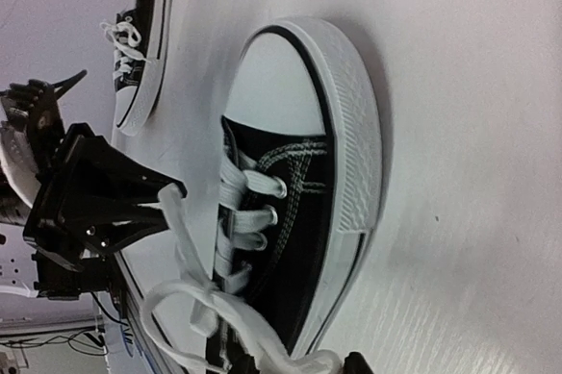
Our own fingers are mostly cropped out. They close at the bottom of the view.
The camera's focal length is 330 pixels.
Q: in the tool frame, how should the end effector translate to align with the shoe near (138, 34) (millimetres)? Leave out the unit. Positive means left and up.
Answer: [200, 117]
Would moving the gripper 150 millimeters in its pointing direction leave it still before the shoe near (138, 34)?
Answer: yep
